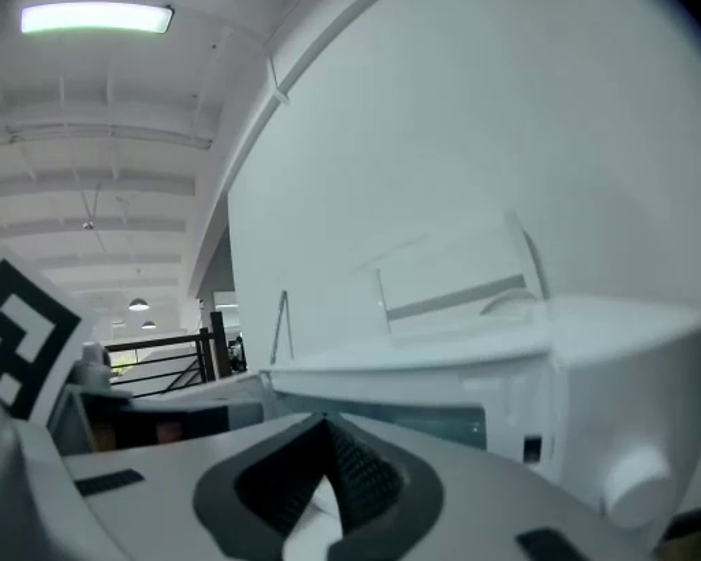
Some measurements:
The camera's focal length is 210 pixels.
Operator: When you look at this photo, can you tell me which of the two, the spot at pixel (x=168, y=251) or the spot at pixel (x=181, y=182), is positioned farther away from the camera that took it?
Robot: spot at pixel (x=168, y=251)
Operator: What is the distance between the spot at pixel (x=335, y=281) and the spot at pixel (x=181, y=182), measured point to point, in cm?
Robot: 392.4
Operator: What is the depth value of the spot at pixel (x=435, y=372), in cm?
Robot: 13.3
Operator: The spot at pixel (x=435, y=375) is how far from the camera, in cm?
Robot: 13.3
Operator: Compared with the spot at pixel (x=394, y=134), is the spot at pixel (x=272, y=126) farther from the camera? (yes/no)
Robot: Yes.
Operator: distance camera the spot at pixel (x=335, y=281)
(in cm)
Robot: 70.8
